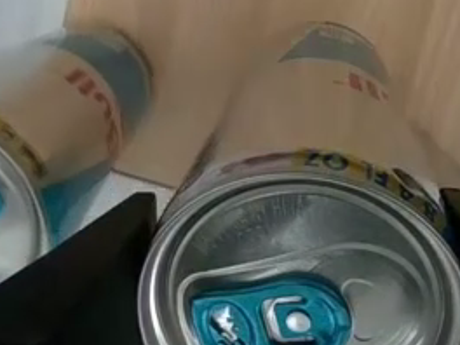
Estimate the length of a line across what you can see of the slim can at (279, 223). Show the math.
Real size: about 4.3 cm
Endpoints: (162, 223), (445, 223)
Size in pixels = 445 - 162 = 283 px
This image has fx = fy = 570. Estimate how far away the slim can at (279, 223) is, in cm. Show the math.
Depth = focal length * real size / size in pixels = 570 * 4.3 / 283 = 8.7 cm
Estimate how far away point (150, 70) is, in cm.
23.8
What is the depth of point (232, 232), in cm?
9.0
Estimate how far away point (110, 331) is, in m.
0.075
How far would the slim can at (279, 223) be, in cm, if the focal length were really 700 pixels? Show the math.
Depth = focal length * real size / size in pixels = 700 * 4.3 / 283 = 10.6 cm
